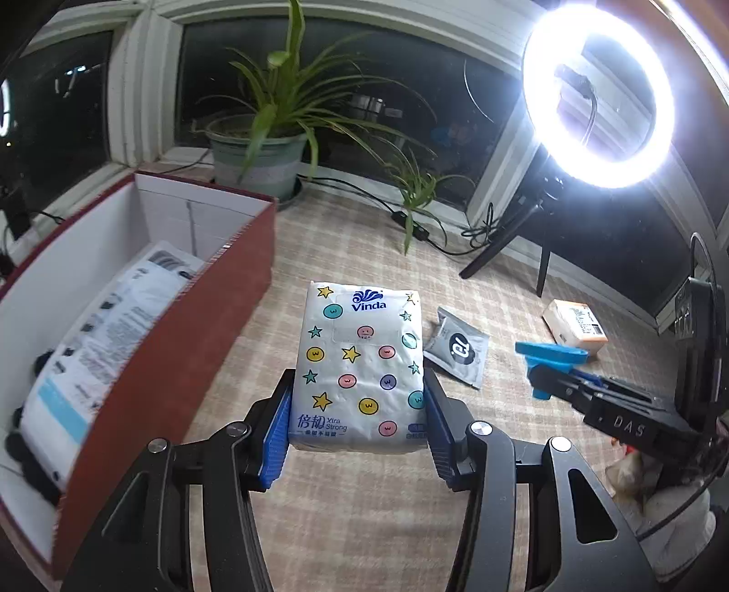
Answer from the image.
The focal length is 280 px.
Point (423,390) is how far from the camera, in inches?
That's 3.9 inches.
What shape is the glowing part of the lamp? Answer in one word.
Ring
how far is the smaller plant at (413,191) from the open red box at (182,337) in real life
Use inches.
Just about 13.3 inches.
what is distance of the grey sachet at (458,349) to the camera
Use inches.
I'd say 11.1 inches.
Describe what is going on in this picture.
A black gripper with blue pads is holding a white Vinda tissue pack over a table with a checked cloth. An open red box with a package inside is on the left, and another gripper holding a blue item is on the right. Plants and a bright lamp on a tripod are near the windows at the back.
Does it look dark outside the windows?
Yes, it looks dark outside the windows.
